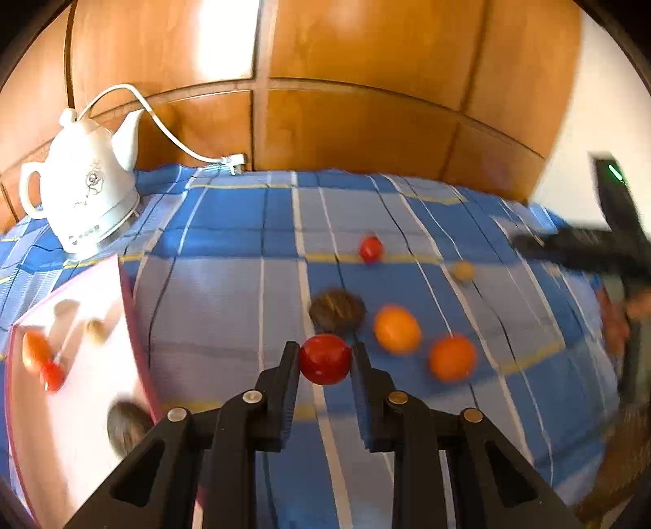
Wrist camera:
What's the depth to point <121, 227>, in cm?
24.7 cm.

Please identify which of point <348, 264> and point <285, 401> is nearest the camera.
Point <285, 401>.

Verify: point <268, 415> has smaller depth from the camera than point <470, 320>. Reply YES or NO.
YES.

